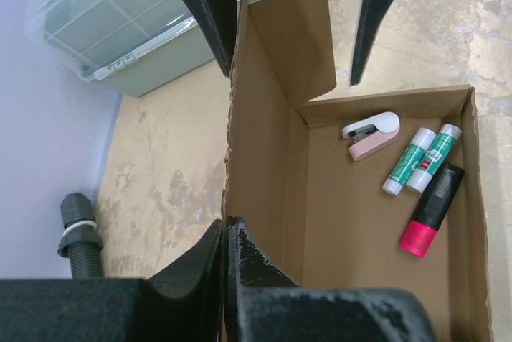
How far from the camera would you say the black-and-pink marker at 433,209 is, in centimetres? about 32.0 centimetres
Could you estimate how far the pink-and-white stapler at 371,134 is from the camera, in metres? about 0.365 metres
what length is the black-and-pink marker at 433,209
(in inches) about 4.0 inches
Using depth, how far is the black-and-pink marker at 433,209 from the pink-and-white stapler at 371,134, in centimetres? about 10.6 centimetres
